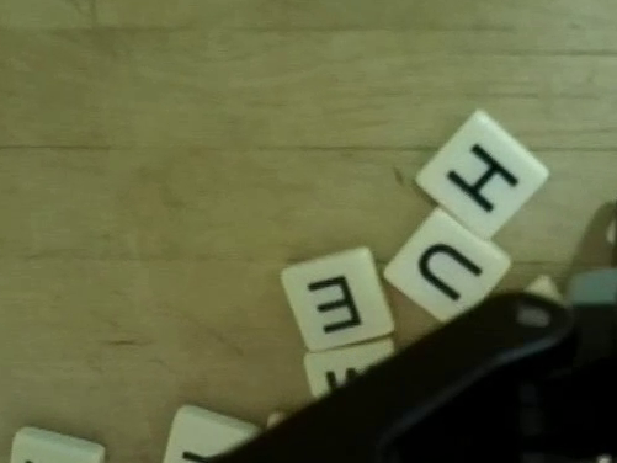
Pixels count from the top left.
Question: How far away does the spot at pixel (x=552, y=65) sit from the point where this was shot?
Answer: 16.2 centimeters

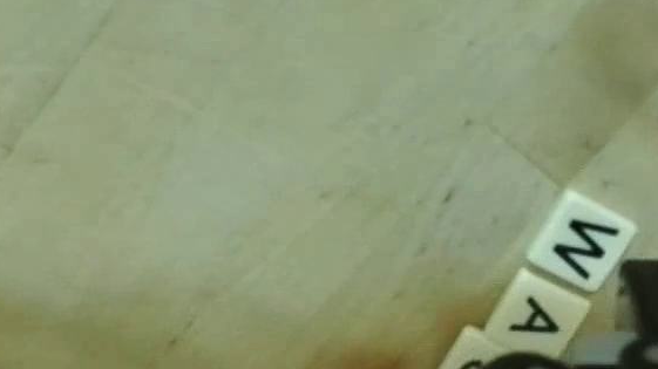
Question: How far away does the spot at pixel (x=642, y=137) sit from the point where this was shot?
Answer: 17.9 centimeters

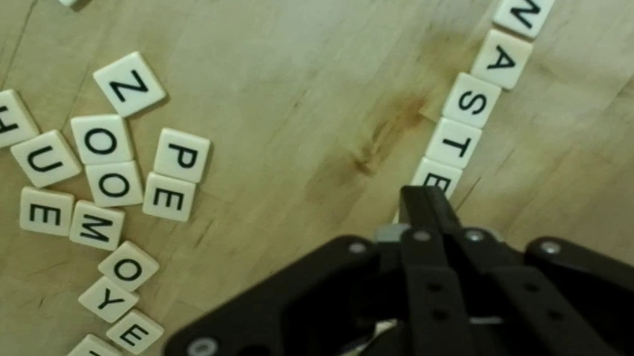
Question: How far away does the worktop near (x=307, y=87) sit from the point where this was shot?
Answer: 17.9 centimeters

